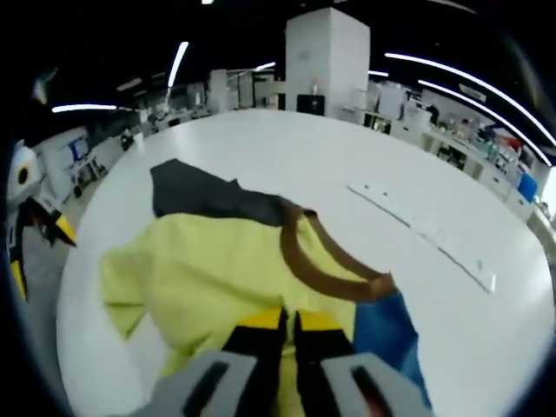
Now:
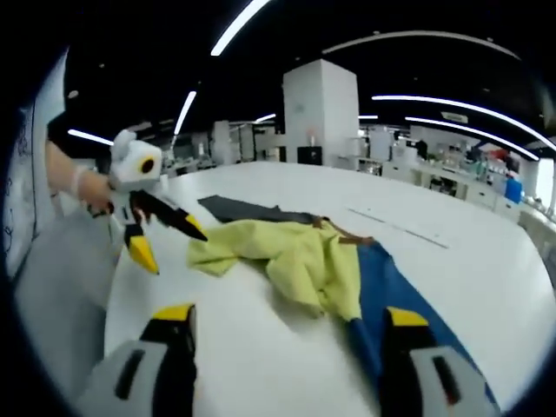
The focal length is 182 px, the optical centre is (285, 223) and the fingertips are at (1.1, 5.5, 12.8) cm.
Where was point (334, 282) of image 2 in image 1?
out of view
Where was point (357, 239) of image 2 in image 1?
[362, 280]
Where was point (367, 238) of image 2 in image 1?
[381, 278]
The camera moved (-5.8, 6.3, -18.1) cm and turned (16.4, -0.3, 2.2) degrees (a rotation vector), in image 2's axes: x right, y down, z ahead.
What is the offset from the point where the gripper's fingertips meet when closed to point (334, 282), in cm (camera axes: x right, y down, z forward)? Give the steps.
Same point in image 1: out of view, so can't triangulate
Depth ≈ 20.0 cm
Right of the camera ≈ 5.7 cm
Down from the camera ≈ 6.9 cm
Offset = (right, down, depth) - fingertips = (5.7, 6.9, 20.0) - (1.1, 5.5, 12.8) = (4.6, 1.4, 7.2) cm
If I closed now, would that point be between the fingertips? no
